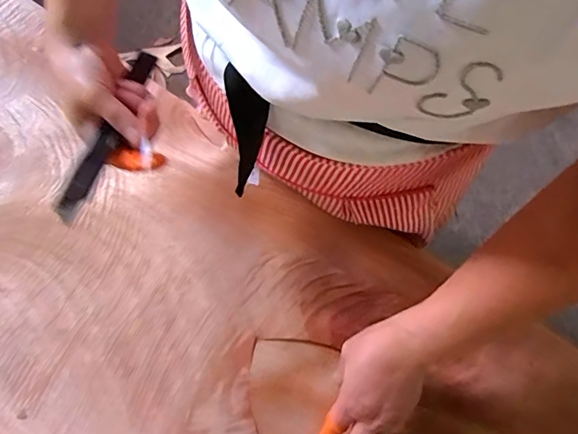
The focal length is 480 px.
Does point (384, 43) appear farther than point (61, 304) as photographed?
No

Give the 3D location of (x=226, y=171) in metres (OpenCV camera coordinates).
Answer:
(-0.072, -0.054, 0.540)

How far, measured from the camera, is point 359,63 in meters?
0.22

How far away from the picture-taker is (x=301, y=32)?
0.22 m

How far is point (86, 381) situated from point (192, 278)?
0.14 meters

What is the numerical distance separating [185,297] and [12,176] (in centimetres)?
25.0

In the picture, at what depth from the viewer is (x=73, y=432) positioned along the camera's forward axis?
47.0cm

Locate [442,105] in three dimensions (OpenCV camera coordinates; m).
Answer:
(0.072, -0.053, 0.223)

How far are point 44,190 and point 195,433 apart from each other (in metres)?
0.31

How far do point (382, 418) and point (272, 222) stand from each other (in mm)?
223

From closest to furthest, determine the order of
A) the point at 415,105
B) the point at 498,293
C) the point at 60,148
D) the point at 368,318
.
1. the point at 415,105
2. the point at 498,293
3. the point at 368,318
4. the point at 60,148

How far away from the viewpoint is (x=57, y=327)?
0.50m

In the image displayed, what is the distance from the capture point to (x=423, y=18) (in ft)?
0.61

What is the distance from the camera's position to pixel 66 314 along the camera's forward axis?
19.88 inches

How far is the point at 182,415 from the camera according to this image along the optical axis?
481mm

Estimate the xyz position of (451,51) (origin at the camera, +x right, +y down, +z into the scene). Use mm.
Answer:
(67, -69, 192)

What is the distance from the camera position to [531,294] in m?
0.34

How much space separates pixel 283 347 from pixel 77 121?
297 millimetres

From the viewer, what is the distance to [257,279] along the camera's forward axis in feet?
1.72

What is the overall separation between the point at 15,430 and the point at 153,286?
18.0 cm

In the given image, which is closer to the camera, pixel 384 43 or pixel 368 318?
pixel 384 43

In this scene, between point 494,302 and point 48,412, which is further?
point 48,412

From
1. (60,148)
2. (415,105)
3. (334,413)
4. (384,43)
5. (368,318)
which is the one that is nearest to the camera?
(384,43)
